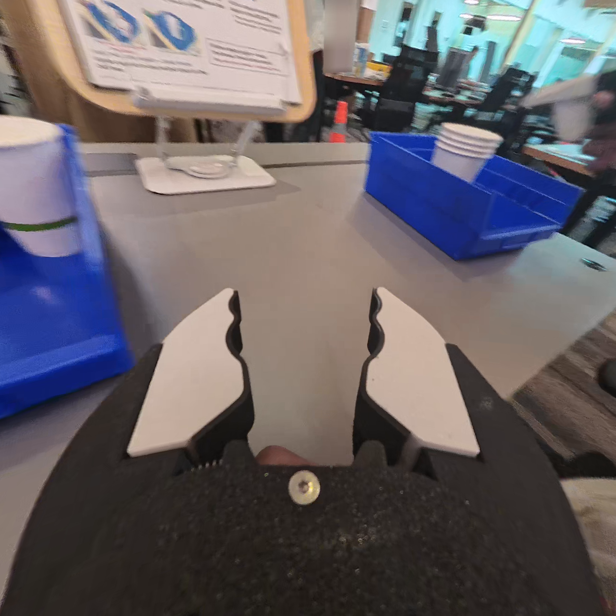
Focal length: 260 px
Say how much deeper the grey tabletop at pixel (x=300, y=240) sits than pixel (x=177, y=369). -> 29.9 cm.
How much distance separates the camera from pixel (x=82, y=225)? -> 16.7 cm.
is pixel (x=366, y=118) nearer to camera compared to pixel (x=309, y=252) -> No.
